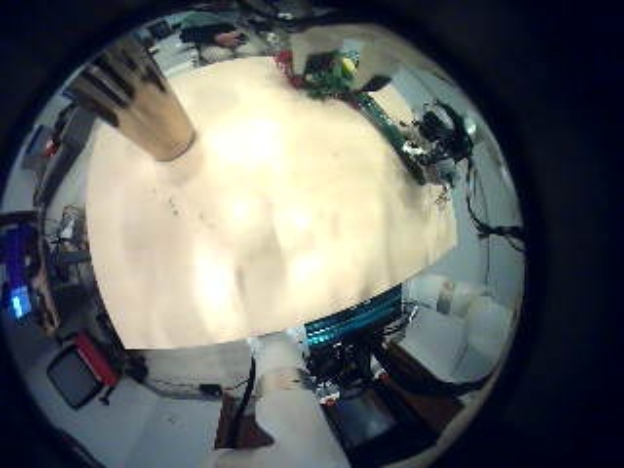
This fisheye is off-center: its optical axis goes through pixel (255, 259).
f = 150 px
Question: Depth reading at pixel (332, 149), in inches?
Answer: Seen from the camera, pixel (332, 149) lies at a depth of 8.9 inches.

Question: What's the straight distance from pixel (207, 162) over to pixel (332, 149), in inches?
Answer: From pixel (207, 162) to pixel (332, 149) it is 9.7 inches.

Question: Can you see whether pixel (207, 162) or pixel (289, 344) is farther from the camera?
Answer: Checking pixel (207, 162) against pixel (289, 344), the farther from the camera turns out to be pixel (289, 344).

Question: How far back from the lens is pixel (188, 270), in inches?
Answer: Pixel (188, 270) has a depth from the camera of 10.0 inches.

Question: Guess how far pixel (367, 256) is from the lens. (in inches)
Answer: Pixel (367, 256) appears at a camera distance of 10.1 inches.

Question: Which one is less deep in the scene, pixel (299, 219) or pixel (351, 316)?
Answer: When pixel (299, 219) and pixel (351, 316) are compared by distance to the camera, the closer is pixel (299, 219).

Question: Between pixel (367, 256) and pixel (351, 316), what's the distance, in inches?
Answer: The 3D distance between pixel (367, 256) and pixel (351, 316) comes to 6.9 inches.

